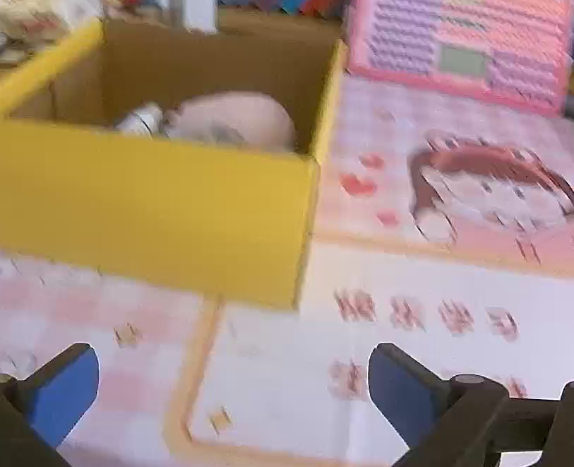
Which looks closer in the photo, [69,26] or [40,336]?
[40,336]

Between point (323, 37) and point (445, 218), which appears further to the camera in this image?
point (323, 37)

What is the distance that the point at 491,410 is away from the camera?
81 millimetres

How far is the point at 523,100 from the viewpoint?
66.0cm

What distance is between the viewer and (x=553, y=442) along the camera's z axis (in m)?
0.068

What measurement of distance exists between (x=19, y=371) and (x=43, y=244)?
0.103 m

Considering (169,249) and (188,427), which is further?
(169,249)

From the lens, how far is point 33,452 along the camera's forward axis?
0.065 metres

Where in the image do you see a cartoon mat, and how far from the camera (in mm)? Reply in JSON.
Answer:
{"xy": [496, 308], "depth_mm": 373}

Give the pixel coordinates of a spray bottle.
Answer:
[140, 121]

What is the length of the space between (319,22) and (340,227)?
0.430 meters

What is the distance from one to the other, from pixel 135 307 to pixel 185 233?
0.213 feet

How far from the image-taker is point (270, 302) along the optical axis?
0.347m

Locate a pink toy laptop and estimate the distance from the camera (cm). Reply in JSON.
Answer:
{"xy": [461, 22], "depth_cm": 64.4}

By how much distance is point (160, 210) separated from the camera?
31.1 cm

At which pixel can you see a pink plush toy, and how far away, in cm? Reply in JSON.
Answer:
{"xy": [235, 114], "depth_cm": 41.2}

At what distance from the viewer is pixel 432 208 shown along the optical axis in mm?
461

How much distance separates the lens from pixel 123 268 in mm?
351

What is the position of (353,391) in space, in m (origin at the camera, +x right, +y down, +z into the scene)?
(0.041, 0.094, 0.307)

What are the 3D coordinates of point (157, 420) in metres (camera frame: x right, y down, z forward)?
(-0.071, 0.104, 0.276)

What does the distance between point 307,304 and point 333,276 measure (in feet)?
0.115
